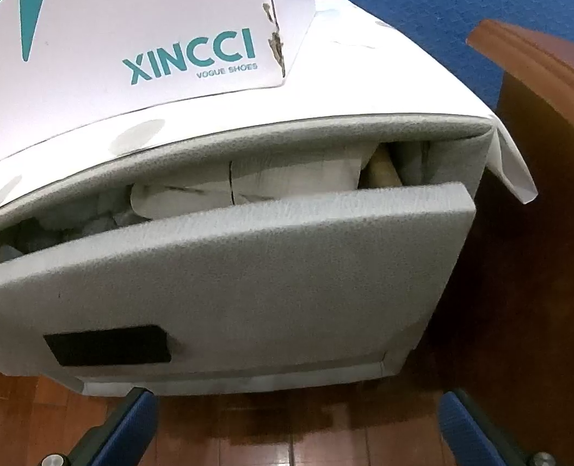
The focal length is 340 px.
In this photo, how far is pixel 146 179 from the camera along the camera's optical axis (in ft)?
0.488

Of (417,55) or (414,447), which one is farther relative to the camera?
(414,447)

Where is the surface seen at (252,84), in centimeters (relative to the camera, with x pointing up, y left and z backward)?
(7.6, 1.7, -15.8)

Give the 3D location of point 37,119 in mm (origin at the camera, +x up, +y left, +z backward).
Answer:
(89, 173, -177)

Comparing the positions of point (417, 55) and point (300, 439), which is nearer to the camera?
point (417, 55)

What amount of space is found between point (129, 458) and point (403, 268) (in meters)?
0.152

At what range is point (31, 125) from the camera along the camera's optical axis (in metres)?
0.181

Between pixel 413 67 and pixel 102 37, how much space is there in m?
0.171

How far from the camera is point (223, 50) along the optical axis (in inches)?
5.69

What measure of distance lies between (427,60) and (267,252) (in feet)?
0.512

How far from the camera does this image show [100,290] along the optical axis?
6.42 inches

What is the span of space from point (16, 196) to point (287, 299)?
0.577 ft

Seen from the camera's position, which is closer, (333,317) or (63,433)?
(333,317)

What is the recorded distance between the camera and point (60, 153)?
0.166 metres

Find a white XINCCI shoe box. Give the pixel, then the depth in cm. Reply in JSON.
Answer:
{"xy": [126, 33], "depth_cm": 13.6}

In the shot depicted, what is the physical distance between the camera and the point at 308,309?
0.627ft

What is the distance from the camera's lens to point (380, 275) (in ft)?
0.561

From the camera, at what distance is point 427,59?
180 mm
